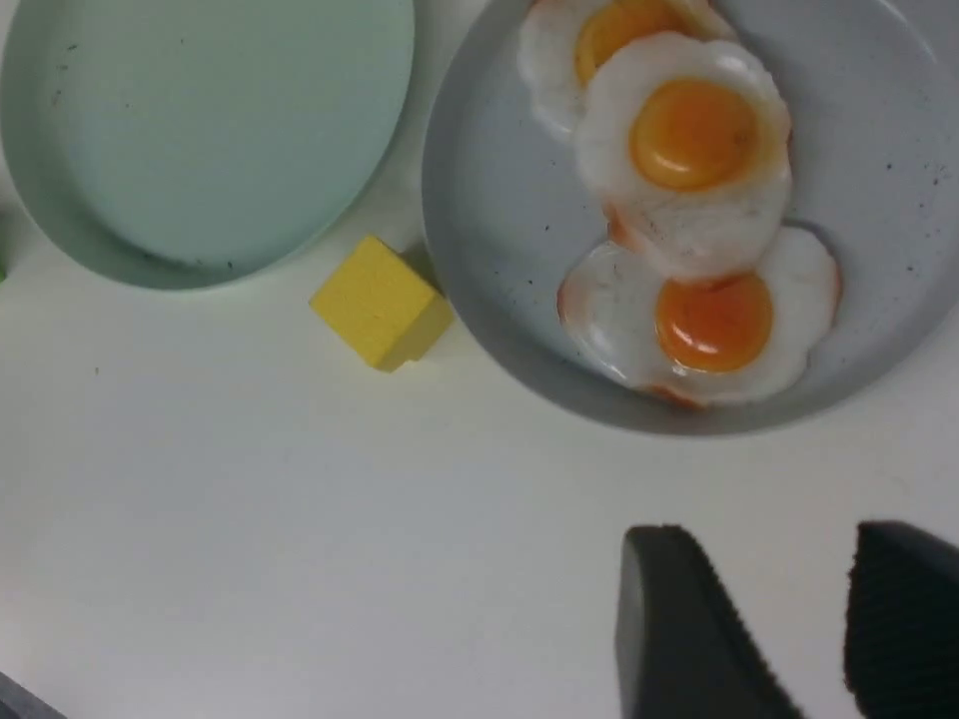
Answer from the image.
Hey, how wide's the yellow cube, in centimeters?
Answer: 4.6 centimeters, roughly.
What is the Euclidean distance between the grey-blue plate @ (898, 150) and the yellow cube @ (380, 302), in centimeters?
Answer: I'd say 17.9 centimeters.
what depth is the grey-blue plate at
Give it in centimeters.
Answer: It's about 30.1 centimeters away.
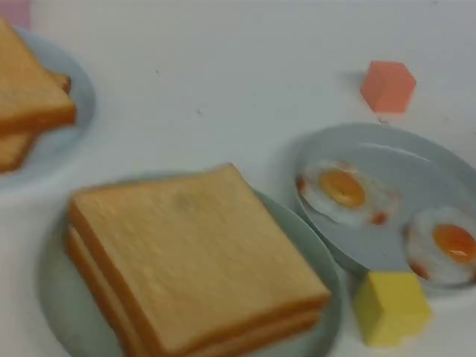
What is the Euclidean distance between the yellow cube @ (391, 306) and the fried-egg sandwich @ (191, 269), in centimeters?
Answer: I'd say 12.7 centimeters.
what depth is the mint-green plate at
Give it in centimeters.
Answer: It's about 36.8 centimeters away.
